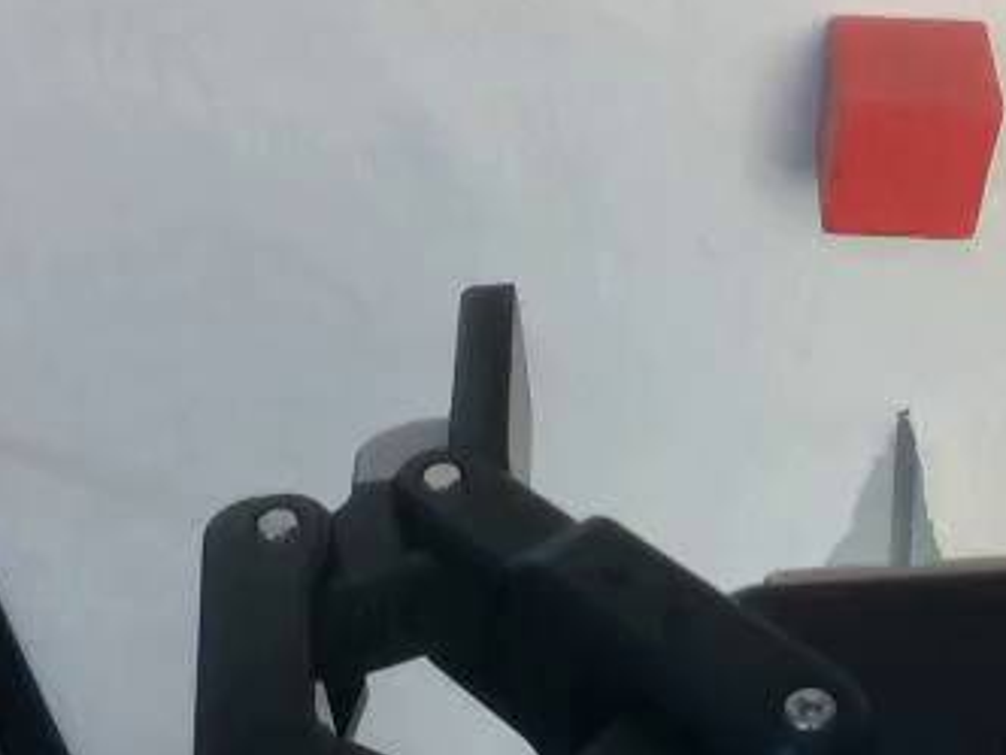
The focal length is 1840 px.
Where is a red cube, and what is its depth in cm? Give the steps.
Location: (910, 101)
Opposite edges: (904, 233), (915, 18)
Size in pixels = √((915 - 904)² + (233 - 18)²) = 215 px
Actual size ≈ 6.6 cm
Depth = focal length · actual size / size in pixels = 1840 · 6.6 / 215 = 56.5 cm
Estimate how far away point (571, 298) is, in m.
0.67
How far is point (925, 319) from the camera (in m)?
0.67
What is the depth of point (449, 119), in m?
0.61
